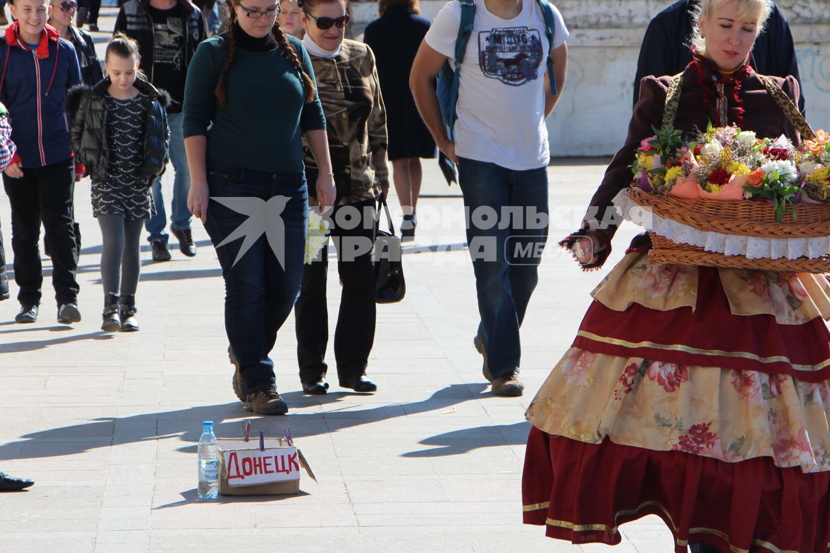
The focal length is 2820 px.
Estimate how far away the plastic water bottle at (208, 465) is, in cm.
963.3
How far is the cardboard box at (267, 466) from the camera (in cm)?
954.7
